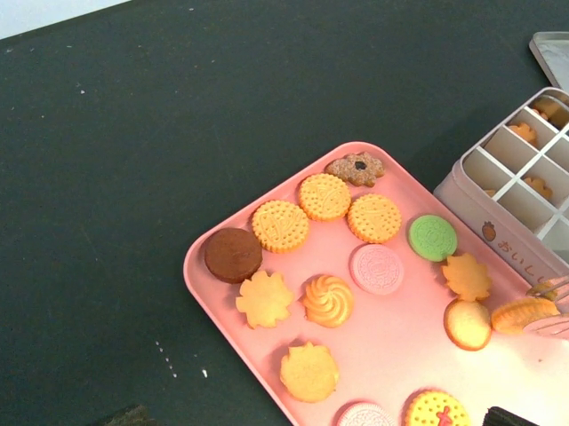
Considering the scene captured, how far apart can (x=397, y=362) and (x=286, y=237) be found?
5.09 inches

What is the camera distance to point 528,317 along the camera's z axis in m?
0.258

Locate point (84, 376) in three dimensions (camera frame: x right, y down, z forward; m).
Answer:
(-0.136, 0.112, 0.273)

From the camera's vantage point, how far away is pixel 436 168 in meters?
0.381

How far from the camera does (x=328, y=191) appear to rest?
343 millimetres

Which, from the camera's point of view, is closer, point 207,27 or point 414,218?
point 414,218

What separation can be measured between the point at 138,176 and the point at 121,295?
0.357 feet

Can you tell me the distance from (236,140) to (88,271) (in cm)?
17.0

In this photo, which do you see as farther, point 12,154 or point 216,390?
point 12,154

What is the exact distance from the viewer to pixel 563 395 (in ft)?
0.915

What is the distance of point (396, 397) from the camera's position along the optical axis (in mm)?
273

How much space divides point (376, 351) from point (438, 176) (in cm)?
18.8

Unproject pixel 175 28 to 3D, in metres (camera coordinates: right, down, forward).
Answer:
(-0.123, -0.210, 0.452)

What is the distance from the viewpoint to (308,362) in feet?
0.878

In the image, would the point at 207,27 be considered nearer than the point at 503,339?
No

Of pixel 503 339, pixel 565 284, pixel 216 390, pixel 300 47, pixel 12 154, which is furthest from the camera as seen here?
pixel 300 47

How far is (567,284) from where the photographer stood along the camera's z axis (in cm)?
22.7

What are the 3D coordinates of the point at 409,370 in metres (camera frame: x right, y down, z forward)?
(0.094, 0.119, 0.282)

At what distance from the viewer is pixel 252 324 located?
0.919 feet

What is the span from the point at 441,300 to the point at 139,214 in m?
0.263

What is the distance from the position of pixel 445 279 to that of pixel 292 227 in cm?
13.8

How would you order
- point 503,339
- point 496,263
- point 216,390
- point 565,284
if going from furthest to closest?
point 496,263 → point 503,339 → point 216,390 → point 565,284

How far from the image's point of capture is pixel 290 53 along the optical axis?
446mm
